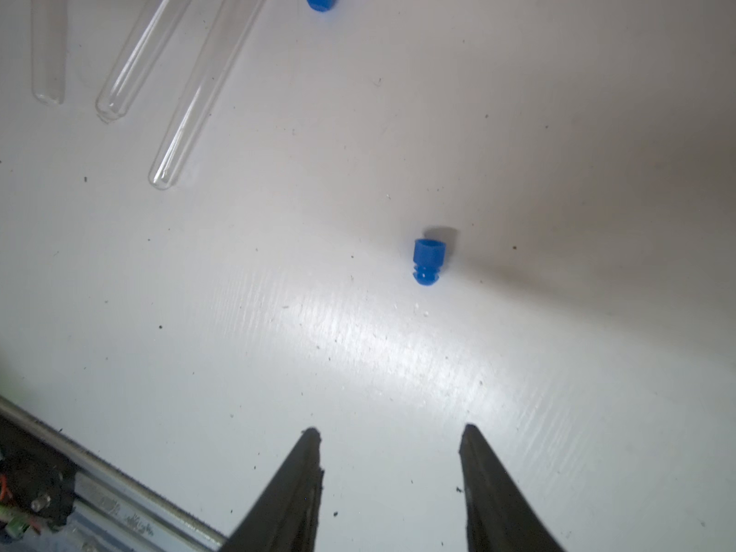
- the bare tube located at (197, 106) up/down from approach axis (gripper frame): up 87 mm
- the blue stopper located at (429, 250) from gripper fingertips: 88 mm
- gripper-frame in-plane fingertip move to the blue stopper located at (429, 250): right 22 mm and up 27 mm
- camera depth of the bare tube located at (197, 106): 187 mm
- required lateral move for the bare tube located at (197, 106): left
